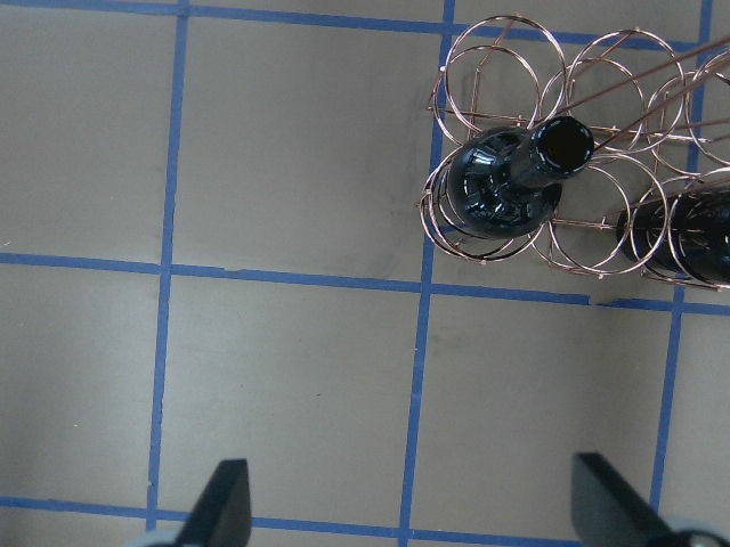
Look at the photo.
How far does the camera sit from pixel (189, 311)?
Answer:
about 498 mm
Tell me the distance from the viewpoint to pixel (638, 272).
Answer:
about 493 mm
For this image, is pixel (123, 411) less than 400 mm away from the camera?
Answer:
no
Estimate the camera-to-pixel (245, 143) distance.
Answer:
about 489 mm
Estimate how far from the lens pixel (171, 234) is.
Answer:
about 494 mm
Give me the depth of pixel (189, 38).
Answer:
about 483 mm
